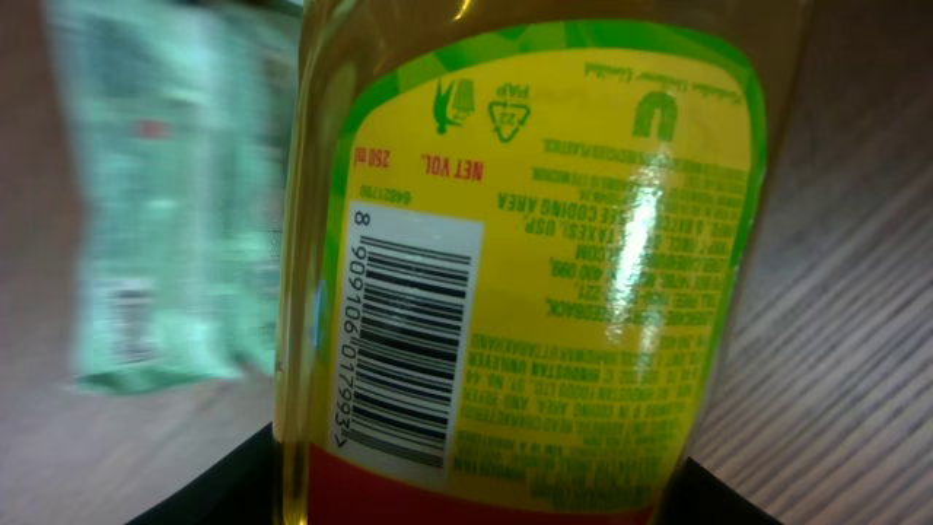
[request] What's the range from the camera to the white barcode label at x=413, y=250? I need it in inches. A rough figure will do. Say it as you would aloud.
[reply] two inches
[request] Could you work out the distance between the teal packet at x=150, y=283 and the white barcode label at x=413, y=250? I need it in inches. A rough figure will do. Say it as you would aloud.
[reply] five inches
